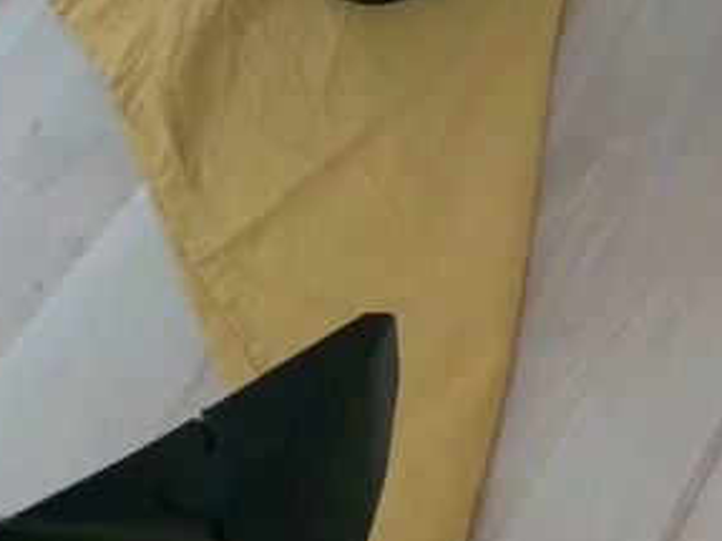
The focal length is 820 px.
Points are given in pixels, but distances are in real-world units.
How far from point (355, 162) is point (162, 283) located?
0.098 metres

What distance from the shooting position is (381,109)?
366 millimetres

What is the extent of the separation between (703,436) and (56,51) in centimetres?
38.5

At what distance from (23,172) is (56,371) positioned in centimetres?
11.5

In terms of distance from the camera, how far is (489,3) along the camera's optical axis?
0.365 metres

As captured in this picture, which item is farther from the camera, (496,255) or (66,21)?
(66,21)

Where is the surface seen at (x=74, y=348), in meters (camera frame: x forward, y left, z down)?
(0.381, 0.118, 0.032)

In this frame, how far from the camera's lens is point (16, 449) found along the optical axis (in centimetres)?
37.1

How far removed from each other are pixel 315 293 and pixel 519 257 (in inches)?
3.33

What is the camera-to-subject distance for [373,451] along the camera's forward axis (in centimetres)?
9.7

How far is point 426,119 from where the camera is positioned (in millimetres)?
354

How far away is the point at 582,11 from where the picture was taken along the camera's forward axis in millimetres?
348

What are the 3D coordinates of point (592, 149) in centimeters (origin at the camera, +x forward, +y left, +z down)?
(31.9, -9.4, -4.9)

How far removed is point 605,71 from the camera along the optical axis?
331 millimetres

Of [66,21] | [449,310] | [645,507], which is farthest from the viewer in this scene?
[66,21]

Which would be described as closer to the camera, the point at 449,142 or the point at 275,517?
the point at 275,517

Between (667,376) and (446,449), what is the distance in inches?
3.20

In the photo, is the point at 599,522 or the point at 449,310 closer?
the point at 599,522

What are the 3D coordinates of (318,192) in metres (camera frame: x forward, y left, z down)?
(0.361, 0.017, -0.034)

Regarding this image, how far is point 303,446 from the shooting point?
78mm

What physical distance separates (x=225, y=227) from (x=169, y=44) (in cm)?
10.9

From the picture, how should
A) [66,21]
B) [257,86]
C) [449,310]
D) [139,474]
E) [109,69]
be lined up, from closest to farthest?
[139,474] < [449,310] < [257,86] < [109,69] < [66,21]

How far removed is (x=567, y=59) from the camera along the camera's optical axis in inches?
13.43
